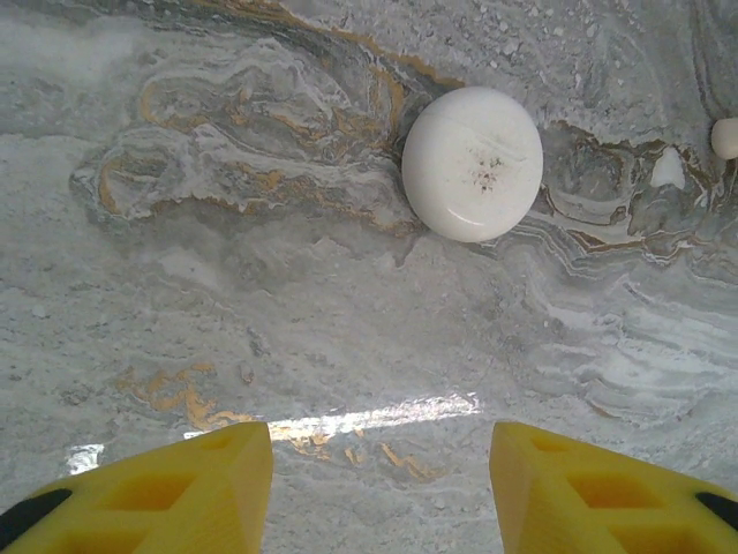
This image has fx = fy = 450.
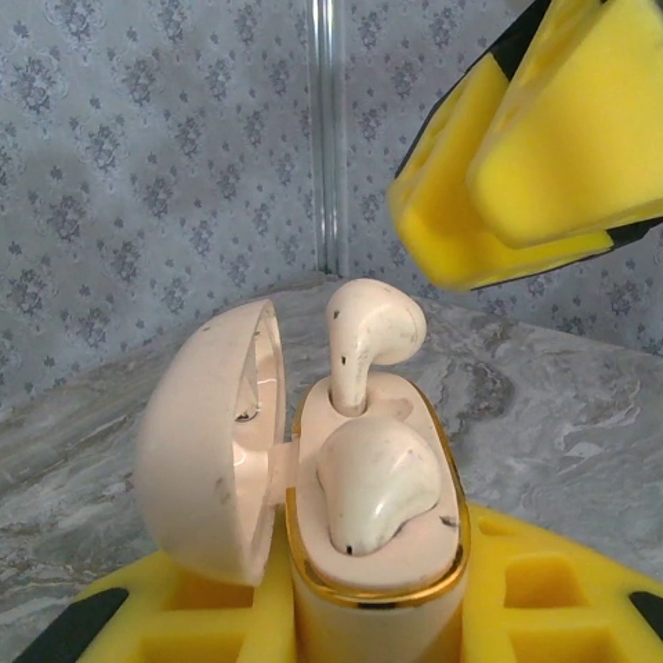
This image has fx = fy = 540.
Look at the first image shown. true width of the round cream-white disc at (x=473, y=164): 5 cm
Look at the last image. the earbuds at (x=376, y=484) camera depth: 7 cm
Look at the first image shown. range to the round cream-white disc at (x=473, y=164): 14 cm
